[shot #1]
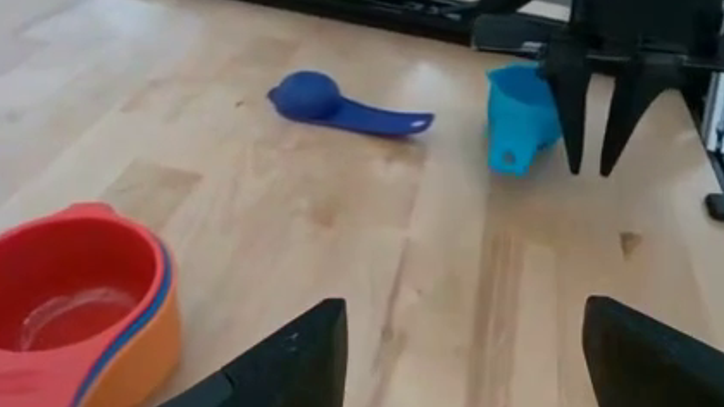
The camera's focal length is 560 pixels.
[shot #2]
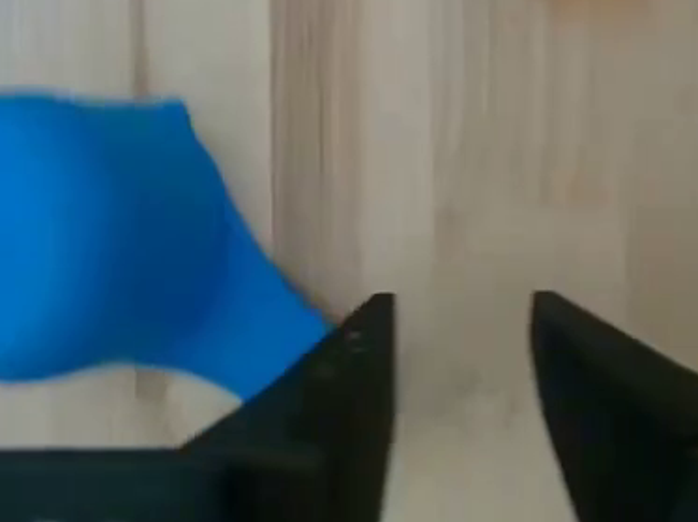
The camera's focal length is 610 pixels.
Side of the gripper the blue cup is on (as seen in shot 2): left
